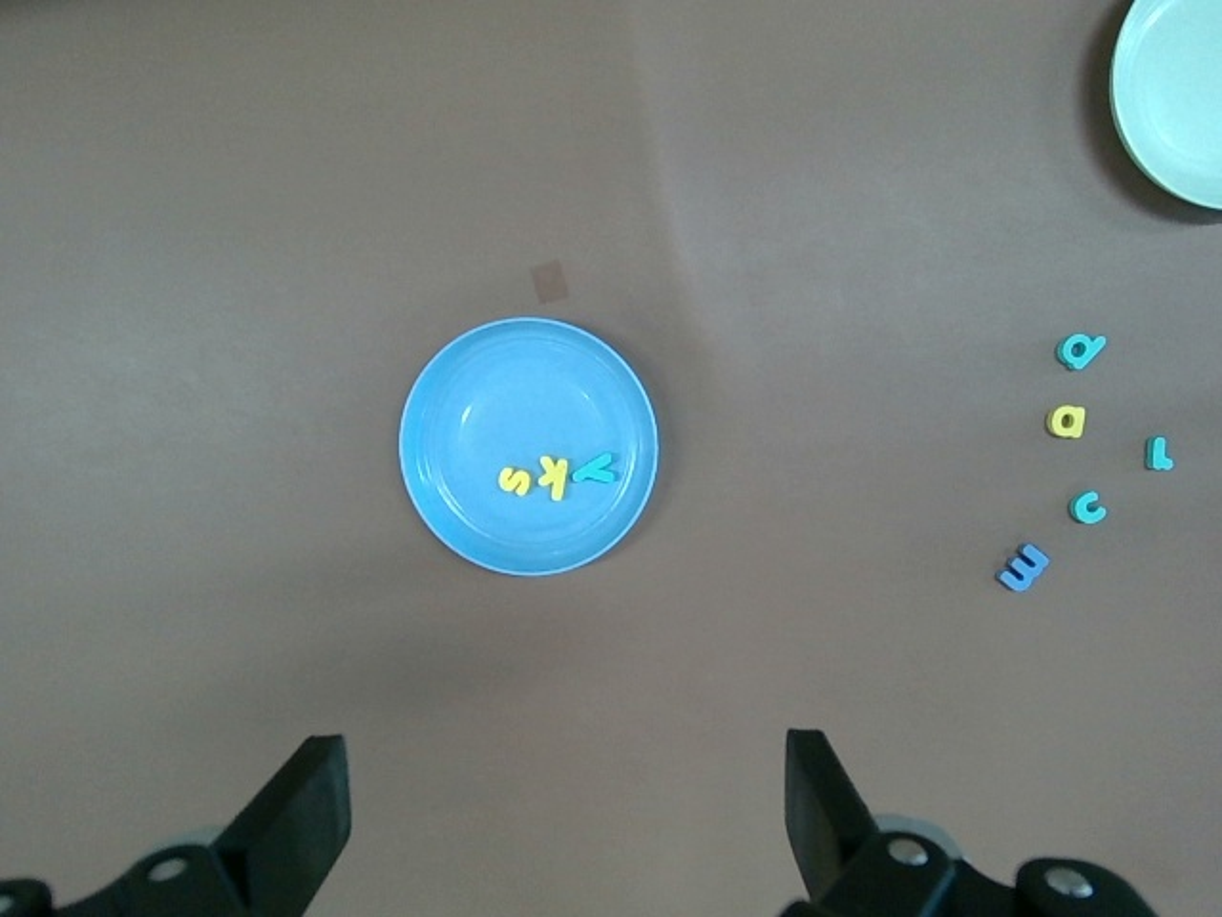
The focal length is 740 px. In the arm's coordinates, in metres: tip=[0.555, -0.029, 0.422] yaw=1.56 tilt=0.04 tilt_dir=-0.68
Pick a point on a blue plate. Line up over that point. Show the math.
Blue plate: pixel (527, 434)
Going straight down, the gripper lands at: (618, 481)
Error right in the image: about -0.070 m
Error up in the image: about 0.037 m
Image right, in the arm's axes = (cos(yaw), sin(yaw)) = (cos(1.56), sin(1.56)) = (0.011, 1.000)
Image up, in the arm's axes = (-sin(yaw), cos(yaw)) = (-1.000, 0.011)
Move = error right * image right + error up * image up = -0.070 * (0.011, 1.000) + 0.037 * (-1.000, 0.011) = (-0.038, -0.070) m
New position = tip + move = (0.555, -0.029) + (-0.038, -0.070) = (0.517, -0.099) m
Length of the move = sqrt((-0.038)^2 + (-0.070)^2) = 0.080 m
Lined up before the move (within 0.02 m)? 0.080 >= 0.02, so no
